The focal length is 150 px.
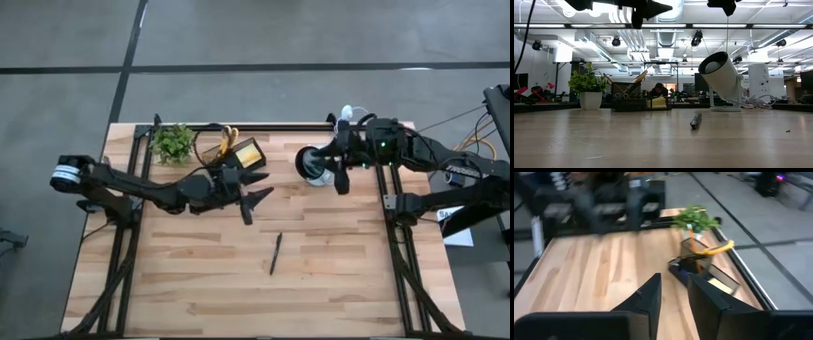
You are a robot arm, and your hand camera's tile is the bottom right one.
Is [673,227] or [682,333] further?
[673,227]

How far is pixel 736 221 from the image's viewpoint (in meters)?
2.33

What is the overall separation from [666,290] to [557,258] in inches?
17.54

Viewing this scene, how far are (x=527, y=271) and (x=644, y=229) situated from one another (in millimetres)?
471

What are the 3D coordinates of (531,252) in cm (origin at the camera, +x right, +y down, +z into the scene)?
(-53.7, -0.9, 61.6)

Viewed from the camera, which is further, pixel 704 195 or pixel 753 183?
pixel 753 183

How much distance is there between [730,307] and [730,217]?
2638mm

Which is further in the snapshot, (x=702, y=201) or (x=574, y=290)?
(x=702, y=201)

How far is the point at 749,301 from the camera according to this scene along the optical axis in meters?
0.45

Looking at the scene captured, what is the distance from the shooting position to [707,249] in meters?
0.46

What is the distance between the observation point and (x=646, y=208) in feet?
0.88

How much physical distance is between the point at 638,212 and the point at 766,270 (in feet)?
5.89

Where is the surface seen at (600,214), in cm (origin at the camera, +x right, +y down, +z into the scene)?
(-9.3, -6.0, 22.7)

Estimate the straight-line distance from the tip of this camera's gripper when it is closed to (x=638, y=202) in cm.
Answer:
17.3

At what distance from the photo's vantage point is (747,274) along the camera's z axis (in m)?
0.50

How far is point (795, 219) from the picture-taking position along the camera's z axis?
2.32m

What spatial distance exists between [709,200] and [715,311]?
3.13m

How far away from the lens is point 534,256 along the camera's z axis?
0.60 metres

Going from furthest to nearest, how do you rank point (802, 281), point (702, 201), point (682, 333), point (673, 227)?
1. point (702, 201)
2. point (802, 281)
3. point (673, 227)
4. point (682, 333)

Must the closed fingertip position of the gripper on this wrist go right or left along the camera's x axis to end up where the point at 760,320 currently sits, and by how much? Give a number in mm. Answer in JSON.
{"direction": "right", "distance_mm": 16}

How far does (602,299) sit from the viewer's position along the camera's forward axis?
459 mm

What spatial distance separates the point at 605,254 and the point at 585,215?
0.41 metres

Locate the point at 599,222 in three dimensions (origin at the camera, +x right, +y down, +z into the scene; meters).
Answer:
(-0.091, -0.047, 0.218)

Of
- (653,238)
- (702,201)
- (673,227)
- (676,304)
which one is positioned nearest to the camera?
(676,304)

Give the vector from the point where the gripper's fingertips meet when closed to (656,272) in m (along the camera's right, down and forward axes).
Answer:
(-0.033, 0.044, 0.424)

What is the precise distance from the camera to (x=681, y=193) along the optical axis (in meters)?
3.15

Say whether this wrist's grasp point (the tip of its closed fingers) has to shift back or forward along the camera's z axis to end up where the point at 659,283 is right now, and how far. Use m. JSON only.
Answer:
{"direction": "back", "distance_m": 0.019}
